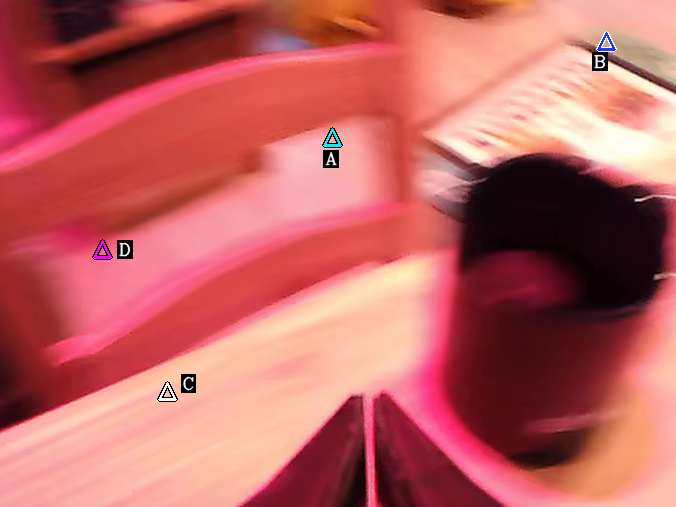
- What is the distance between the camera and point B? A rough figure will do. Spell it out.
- one hundred ninety-five centimetres
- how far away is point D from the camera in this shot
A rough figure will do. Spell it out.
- one hundred thirty-eight centimetres
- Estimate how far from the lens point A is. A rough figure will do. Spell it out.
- one hundred sixty-four centimetres
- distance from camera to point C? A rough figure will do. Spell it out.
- thirty-one centimetres
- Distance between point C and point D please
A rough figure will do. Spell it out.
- one hundred fourteen centimetres
